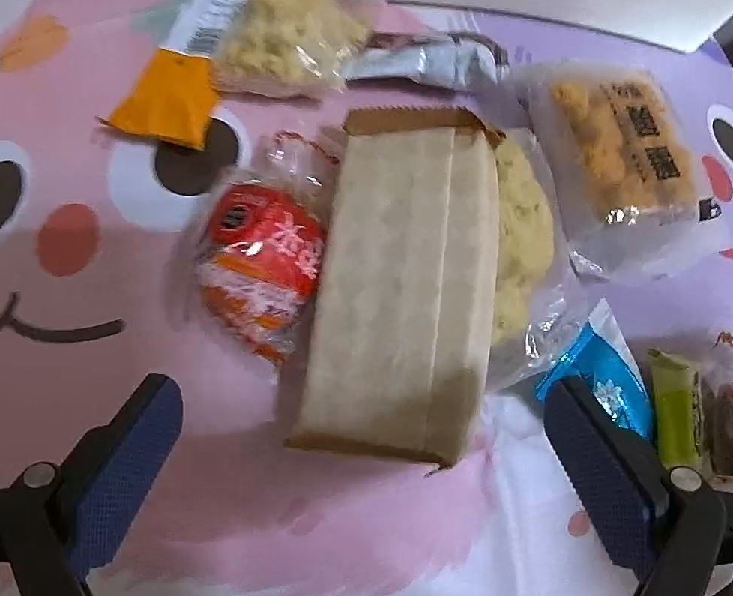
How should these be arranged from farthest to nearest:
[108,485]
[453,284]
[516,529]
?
[516,529]
[453,284]
[108,485]

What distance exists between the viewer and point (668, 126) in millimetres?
176

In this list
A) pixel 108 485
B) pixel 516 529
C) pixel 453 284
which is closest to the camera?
pixel 108 485

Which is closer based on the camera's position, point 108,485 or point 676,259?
point 108,485

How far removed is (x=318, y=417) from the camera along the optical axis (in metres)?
0.146

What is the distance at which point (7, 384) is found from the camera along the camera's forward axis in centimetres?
15.2

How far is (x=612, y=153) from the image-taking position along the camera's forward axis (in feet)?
0.559

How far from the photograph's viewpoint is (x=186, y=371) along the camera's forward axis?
165 mm

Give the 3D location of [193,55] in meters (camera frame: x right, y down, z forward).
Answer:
(-0.079, -0.110, 0.179)

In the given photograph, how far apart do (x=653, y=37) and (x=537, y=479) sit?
0.986 feet

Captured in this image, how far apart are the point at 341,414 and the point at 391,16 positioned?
0.211 m

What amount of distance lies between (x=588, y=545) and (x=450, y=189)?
163mm

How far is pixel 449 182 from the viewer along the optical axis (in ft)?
0.494

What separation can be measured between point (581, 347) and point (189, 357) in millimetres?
150

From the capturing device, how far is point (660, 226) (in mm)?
165

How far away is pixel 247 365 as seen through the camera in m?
0.169

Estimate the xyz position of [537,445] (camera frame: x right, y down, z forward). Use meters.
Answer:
(0.070, 0.062, 0.174)

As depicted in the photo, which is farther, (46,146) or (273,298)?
(46,146)

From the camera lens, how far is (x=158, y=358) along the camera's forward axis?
0.165 metres

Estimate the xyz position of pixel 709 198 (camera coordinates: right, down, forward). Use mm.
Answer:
(160, -42, 168)

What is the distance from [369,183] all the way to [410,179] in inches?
0.58

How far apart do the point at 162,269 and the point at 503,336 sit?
0.134m
